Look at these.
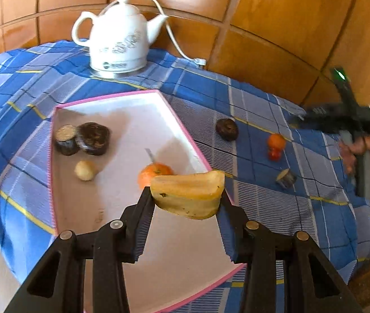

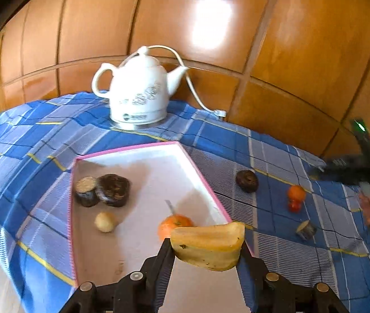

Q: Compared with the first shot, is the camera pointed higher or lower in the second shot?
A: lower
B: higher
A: B
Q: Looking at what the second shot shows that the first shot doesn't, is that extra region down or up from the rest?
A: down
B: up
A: B
